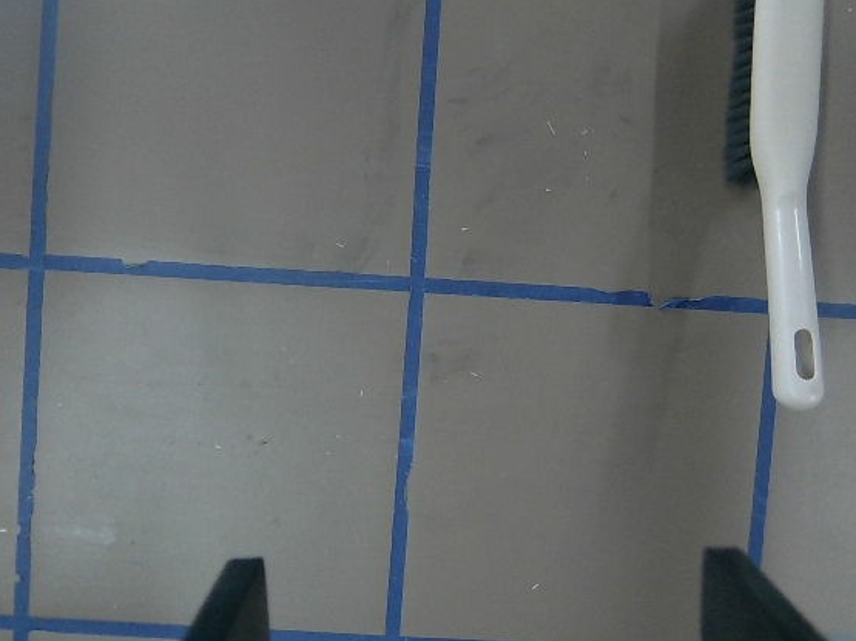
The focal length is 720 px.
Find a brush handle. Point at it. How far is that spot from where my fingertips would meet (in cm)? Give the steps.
Where the fingertips would meet: pixel (479, 569), depth ≈ 16.0 cm
Brush handle: pixel (795, 333), depth ≈ 39.4 cm
Forward = object depth − fingertip depth = 39.4 − 16.0 = 23.4 cm
Right of the fingertips ≈ 19.2 cm
Down from the fingertips ≈ -4.6 cm
Total distance = √(forward² + right² + down²) = √(23.4² + 19.2² + (-4.6)²) = 30.6 cm
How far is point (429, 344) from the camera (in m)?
0.47
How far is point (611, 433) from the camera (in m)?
0.47
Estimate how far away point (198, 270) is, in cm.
46.1
